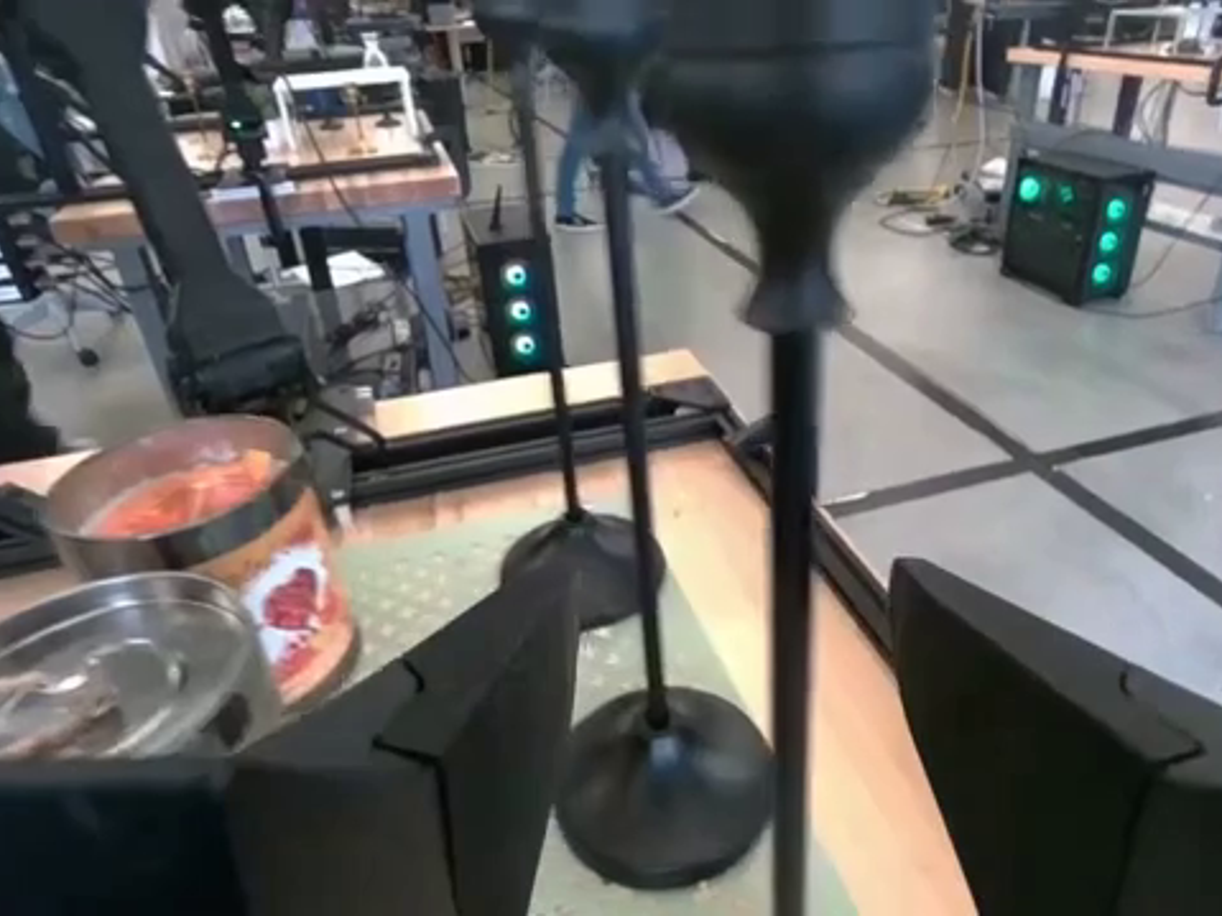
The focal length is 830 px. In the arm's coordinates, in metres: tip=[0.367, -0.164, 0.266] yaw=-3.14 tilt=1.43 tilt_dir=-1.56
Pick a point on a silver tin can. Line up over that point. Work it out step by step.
Silver tin can: pixel (139, 646)
Going straight down, the gripper lands at: (744, 592)
Error right in the picture ≈ -0.140 m
Error up in the picture ≈ 0.062 m (measured in the arm's xy plane; from this camera angle, the point appears below the landing spot)
Picture right, in the arm's axes = (cos(yaw), sin(yaw)) = (cos(-3.14), sin(-3.14)) = (-1.000, -0.002)
Picture up, in the arm's axes = (-sin(yaw), cos(yaw)) = (0.002, -1.000)
Move = error right × picture right + error up × picture up = -0.140 × (-1.000, -0.002) + 0.062 × (0.002, -1.000) = (0.140, -0.062) m
Target = tip + move = (0.367, -0.164) + (0.140, -0.062) = (0.507, -0.226) m
Length of the move = √(0.140² + (-0.062)²) = 0.153 m
Lined up already (within 0.02 m)? 0.153 ≥ 0.02, so no
